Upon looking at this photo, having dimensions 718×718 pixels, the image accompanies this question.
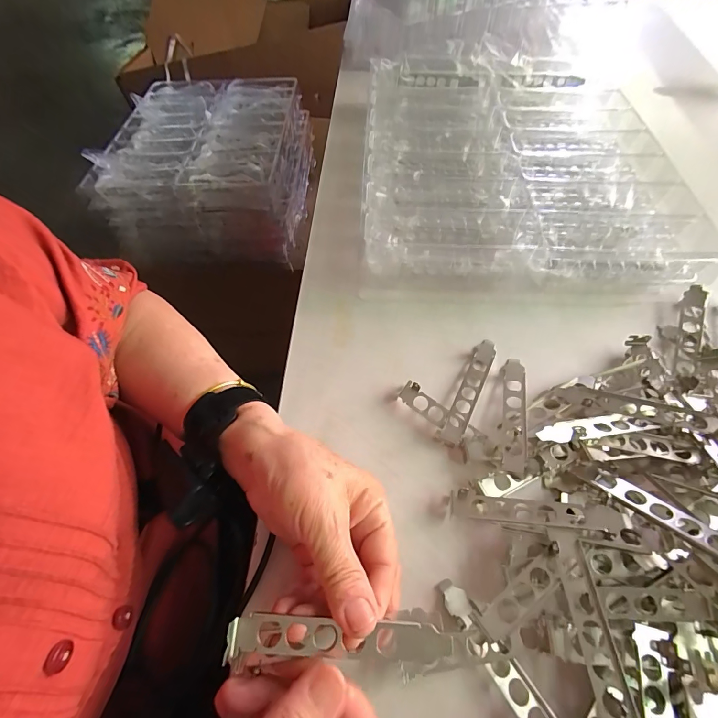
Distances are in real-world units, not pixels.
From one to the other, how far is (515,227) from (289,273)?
1.612 ft

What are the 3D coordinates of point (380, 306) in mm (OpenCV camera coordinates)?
(23, -56, 396)

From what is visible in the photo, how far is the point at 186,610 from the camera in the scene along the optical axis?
0.28 m

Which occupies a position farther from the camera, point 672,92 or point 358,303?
point 672,92

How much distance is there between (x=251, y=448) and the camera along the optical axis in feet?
0.80

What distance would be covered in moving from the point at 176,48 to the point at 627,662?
201.7 centimetres

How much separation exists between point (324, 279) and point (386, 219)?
96mm

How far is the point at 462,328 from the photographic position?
1.251ft

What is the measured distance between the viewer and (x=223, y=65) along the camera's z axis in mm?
1363

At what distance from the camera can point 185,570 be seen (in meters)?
0.29

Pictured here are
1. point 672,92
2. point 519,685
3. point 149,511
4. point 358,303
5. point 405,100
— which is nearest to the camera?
point 519,685

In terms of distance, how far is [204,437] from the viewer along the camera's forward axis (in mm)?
267

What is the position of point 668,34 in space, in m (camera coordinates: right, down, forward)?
(0.545, -0.572, 0.649)

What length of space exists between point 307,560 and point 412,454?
0.376 ft

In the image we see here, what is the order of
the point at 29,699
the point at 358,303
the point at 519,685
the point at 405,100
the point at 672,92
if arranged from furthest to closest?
the point at 672,92
the point at 405,100
the point at 358,303
the point at 519,685
the point at 29,699

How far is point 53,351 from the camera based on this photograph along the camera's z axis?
0.20m

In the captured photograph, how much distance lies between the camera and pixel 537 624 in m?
0.24

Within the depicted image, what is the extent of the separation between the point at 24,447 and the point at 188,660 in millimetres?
199

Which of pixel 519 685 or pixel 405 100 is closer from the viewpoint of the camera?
pixel 519 685

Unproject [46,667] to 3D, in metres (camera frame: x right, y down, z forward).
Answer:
(-0.141, 0.139, 0.166)

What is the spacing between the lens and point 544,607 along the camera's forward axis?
24.5cm

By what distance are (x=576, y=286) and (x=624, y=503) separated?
0.23 meters

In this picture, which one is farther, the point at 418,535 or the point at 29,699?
the point at 418,535
